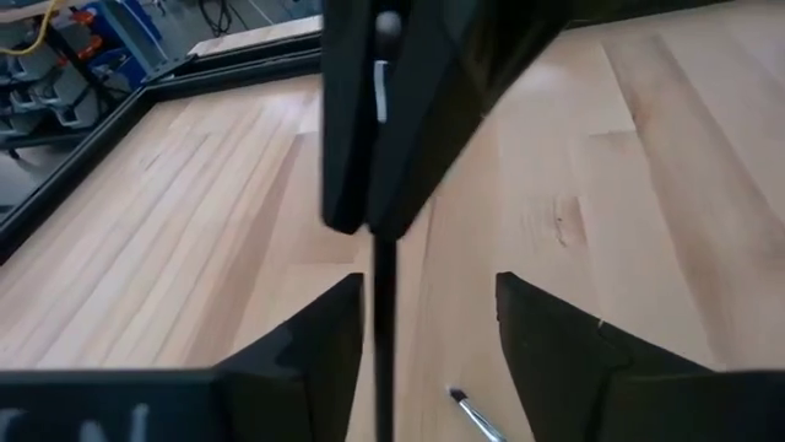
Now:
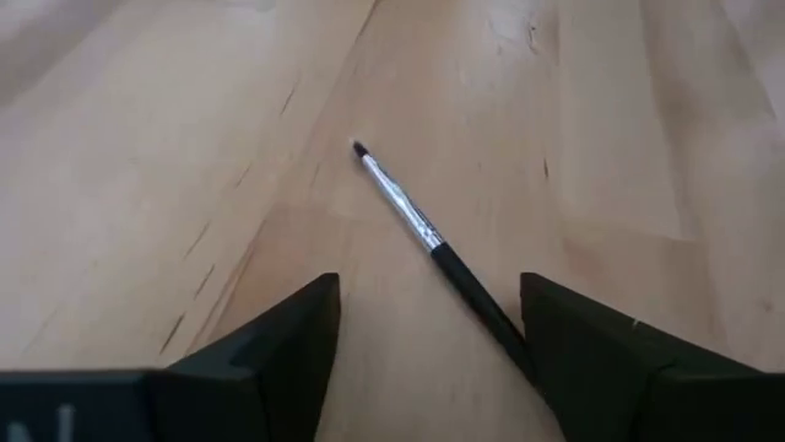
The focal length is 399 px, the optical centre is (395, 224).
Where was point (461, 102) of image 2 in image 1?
hidden
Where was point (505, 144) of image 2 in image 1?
hidden
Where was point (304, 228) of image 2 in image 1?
out of view
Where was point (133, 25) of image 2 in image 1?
[270, 312]
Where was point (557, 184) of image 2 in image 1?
hidden
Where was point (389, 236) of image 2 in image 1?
out of view
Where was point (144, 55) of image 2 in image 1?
hidden
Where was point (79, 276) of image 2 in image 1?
out of view
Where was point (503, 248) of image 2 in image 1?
out of view
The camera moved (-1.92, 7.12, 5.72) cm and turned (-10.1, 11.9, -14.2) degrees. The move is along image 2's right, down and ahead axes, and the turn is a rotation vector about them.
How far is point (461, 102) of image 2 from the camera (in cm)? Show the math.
Match in image 1: hidden, so can't triangulate
Depth by eye ≈ 15.6 cm
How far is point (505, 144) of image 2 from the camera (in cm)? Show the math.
Match in image 1: hidden, so can't triangulate
Depth by eye ≈ 14.5 cm
